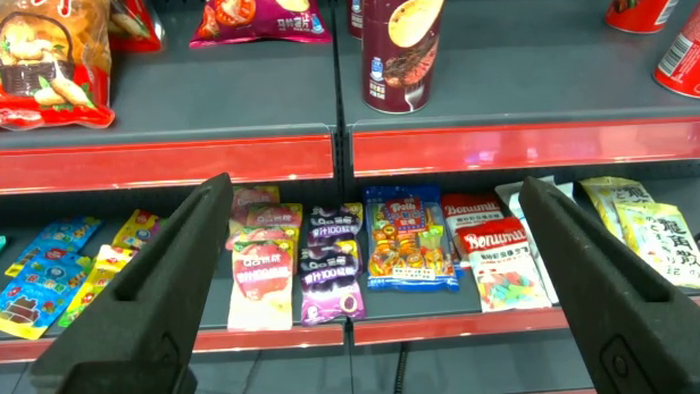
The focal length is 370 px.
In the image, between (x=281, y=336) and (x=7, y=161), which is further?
(x=281, y=336)

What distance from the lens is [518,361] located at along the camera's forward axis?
0.696m

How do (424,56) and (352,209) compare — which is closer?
(424,56)

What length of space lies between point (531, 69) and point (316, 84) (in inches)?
9.16

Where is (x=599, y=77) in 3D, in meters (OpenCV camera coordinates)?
(0.262, -0.125, 0.392)

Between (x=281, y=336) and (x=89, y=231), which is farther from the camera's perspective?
(x=89, y=231)

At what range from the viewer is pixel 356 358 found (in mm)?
703

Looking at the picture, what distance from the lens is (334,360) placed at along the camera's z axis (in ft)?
2.297

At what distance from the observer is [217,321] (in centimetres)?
64.5

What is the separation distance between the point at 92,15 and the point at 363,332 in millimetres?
571

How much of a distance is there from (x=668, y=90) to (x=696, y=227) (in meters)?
0.590

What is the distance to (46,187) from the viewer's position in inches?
13.91

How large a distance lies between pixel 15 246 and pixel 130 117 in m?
0.704

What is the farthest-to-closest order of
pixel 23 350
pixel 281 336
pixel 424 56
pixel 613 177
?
pixel 613 177, pixel 23 350, pixel 281 336, pixel 424 56

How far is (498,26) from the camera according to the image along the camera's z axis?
1.607 ft

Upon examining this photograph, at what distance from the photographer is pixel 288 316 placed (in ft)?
2.104

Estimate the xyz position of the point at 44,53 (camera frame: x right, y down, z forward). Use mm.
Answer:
(-274, -129, 339)

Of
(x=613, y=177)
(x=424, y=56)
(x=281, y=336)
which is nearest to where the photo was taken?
(x=424, y=56)

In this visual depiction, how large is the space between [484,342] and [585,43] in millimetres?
533

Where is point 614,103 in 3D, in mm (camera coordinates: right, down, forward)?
(250, -88, 353)

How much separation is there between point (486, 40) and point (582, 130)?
0.184m

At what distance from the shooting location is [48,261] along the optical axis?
0.745 m

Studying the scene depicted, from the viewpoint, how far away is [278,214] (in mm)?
743
